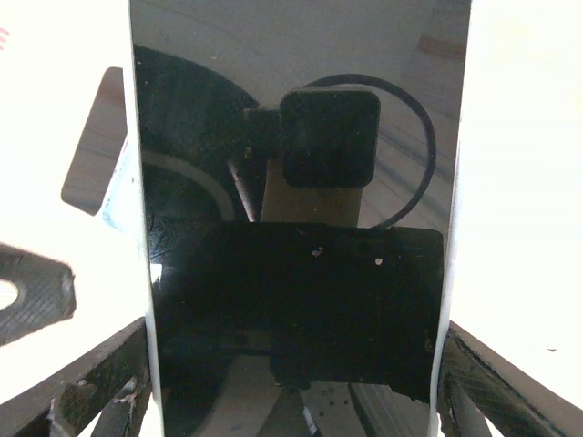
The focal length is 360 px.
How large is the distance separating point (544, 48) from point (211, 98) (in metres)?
0.226

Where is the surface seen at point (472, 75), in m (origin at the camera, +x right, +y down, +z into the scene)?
(0.115, -0.089, 0.224)

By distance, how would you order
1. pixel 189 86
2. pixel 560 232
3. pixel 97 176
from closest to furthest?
pixel 189 86, pixel 560 232, pixel 97 176

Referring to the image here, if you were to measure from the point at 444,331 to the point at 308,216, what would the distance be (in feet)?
0.140

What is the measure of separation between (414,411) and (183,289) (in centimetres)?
6.4

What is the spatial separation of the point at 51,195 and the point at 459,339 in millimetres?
420

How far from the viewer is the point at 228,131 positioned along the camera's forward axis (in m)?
0.078

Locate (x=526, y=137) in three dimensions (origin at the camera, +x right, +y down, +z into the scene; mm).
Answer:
(137, -45, 205)

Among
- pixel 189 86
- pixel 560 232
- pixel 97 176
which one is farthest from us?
pixel 97 176

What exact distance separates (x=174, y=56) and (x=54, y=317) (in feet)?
0.263

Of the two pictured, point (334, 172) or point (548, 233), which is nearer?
point (334, 172)

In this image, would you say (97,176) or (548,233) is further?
(97,176)

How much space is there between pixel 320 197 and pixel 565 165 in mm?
186

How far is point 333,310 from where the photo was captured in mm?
86

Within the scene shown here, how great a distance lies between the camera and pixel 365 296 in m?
0.085

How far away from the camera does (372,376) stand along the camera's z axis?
0.286 feet

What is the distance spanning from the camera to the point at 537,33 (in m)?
0.213

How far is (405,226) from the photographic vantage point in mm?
80

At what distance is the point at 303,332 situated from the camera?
87mm

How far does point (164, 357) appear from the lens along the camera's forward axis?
8.7 cm

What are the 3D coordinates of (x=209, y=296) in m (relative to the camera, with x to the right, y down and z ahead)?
(-0.019, 0.019, 0.086)

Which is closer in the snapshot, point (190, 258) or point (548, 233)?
point (190, 258)

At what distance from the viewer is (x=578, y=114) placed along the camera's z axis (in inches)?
7.74
